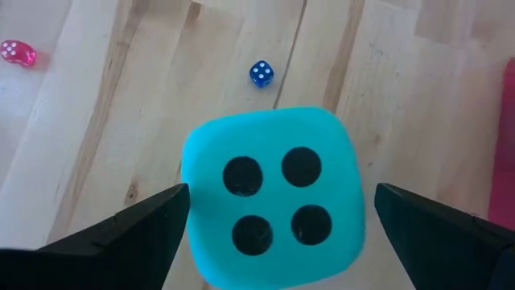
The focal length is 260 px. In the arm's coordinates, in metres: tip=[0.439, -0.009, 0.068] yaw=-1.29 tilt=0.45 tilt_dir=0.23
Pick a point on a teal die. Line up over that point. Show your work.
Teal die: pixel (270, 176)
Spot straight below the gripper: (282, 192)
Gap right in the image ≈ -0.005 m
Gap up in the image ≈ 0.008 m
Image right, in the arm's axes = (cos(yaw), sin(yaw)) = (cos(-1.29), sin(-1.29)) = (0.277, -0.961)
Image up, in the arm's axes = (-sin(yaw), cos(yaw)) = (0.961, 0.277)
Move = gap right × image right + gap up × image up = -0.005 × (0.277, -0.961) + 0.008 × (0.961, 0.277) = (0.006, 0.007) m
Target = tip + move = (0.439, -0.009) + (0.006, 0.007) = (0.445, -0.002) m
Distance to move = √(0.006² + 0.007²) = 0.009 m
Lined up already (within 0.02 m)? 0.009 < 0.02, so yes
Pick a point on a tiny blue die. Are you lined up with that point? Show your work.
Tiny blue die: pixel (261, 72)
Spot straight below the gripper: (282, 192)
Gap right in the image ≈ -0.007 m
Gap up in the image ≈ 0.080 m
Image right, in the arm's axes = (cos(yaw), sin(yaw)) = (cos(-1.29), sin(-1.29)) = (0.277, -0.961)
Image up, in the arm's axes = (-sin(yaw), cos(yaw)) = (0.961, 0.277)
Move = gap right × image right + gap up × image up = -0.007 × (0.277, -0.961) + 0.080 × (0.961, 0.277) = (0.075, 0.029) m
Target = tip + move = (0.439, -0.009) + (0.075, 0.029) = (0.514, 0.020) m
Distance to move = √(0.075² + 0.029²) = 0.080 m
Lined up (within 0.02 m)? 0.080 ≥ 0.02, so no
